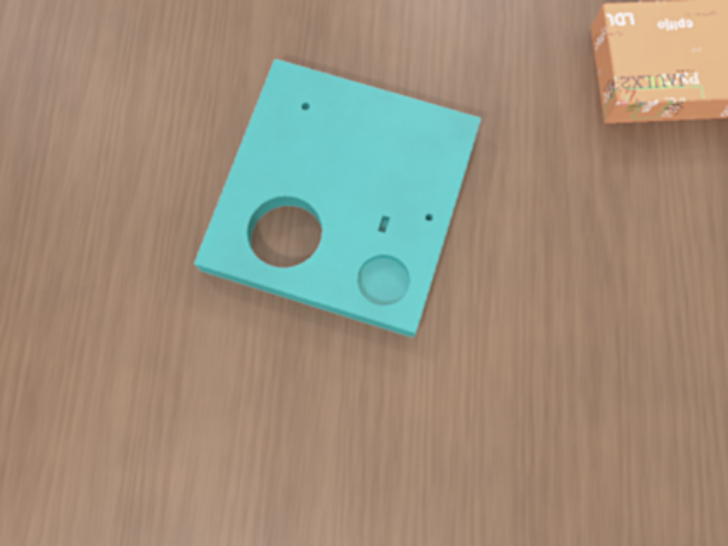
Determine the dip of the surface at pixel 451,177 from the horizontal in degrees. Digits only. 0
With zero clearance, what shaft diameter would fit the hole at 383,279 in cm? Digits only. 2.6
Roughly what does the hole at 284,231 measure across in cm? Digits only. 3.8
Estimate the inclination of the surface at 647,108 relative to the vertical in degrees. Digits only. 1
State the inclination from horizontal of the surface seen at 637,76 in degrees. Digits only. 0
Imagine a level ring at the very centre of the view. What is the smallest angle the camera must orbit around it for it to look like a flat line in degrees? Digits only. 75
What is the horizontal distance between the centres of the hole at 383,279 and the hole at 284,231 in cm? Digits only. 5.6
